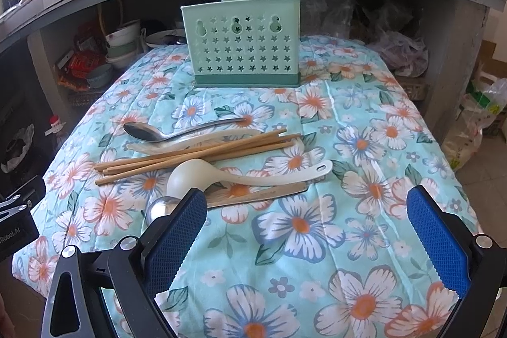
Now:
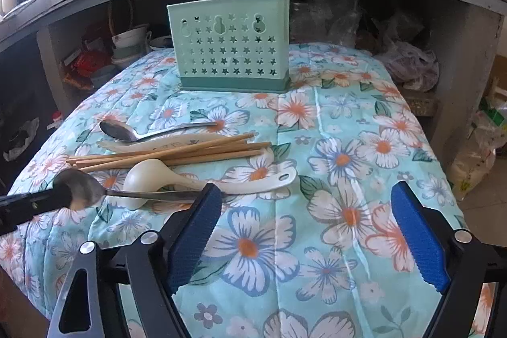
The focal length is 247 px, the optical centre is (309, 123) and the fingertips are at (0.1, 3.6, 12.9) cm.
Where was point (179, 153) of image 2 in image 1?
[219, 150]
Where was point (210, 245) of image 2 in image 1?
[268, 228]
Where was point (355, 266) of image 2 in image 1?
[387, 229]
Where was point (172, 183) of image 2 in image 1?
[219, 180]
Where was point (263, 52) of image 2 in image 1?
[278, 50]
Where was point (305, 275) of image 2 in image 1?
[351, 240]
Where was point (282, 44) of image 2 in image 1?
[296, 42]
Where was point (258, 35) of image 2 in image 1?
[274, 34]
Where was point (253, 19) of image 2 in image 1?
[269, 20]
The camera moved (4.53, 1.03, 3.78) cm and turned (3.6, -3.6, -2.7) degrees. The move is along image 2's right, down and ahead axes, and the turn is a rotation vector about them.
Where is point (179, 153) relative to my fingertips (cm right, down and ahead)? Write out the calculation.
Same point in image 1: (219, 150)
Lens distortion: too large to triangulate
Depth ≈ 21.8 cm
Right of the camera ≈ -12.7 cm
Down from the camera ≈ 2.9 cm
From the fingertips = (right, down, depth) - fingertips = (-12.7, 2.9, 21.8) - (0.1, 3.6, 12.9) = (-12.8, -0.7, 8.9) cm
If I closed now, would that point be between the fingertips? no
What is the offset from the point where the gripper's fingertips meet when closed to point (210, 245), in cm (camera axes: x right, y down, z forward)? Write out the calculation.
Same point in image 1: (268, 228)
Lens distortion: too large to triangulate
Depth ≈ 15.5 cm
Right of the camera ≈ -7.2 cm
Down from the camera ≈ 8.9 cm
From the fingertips = (right, down, depth) - fingertips = (-7.2, 8.9, 15.5) - (0.1, 3.6, 12.9) = (-7.3, 5.3, 2.6) cm
If I closed now, would that point be between the fingertips? no
